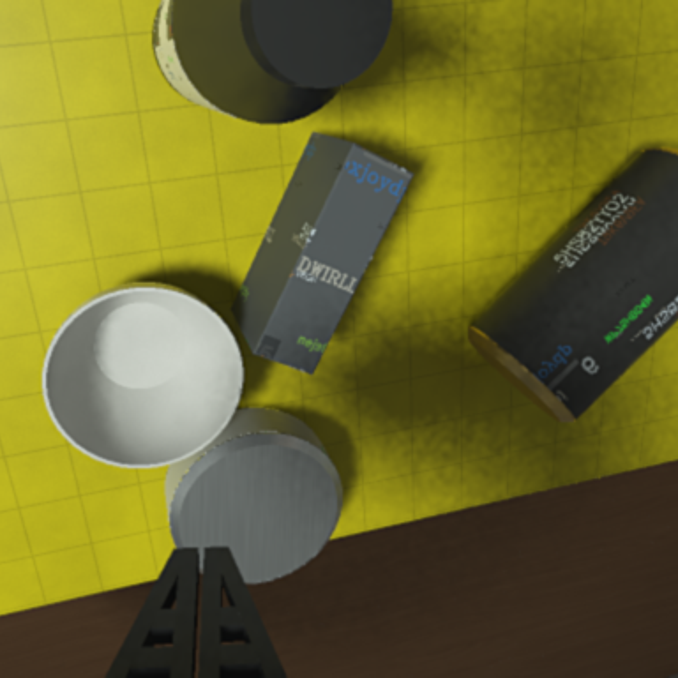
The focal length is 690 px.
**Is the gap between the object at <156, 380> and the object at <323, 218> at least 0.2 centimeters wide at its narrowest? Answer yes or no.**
yes

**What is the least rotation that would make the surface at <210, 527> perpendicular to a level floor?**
90 deg

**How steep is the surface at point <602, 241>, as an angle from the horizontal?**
67 deg

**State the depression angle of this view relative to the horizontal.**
62 deg

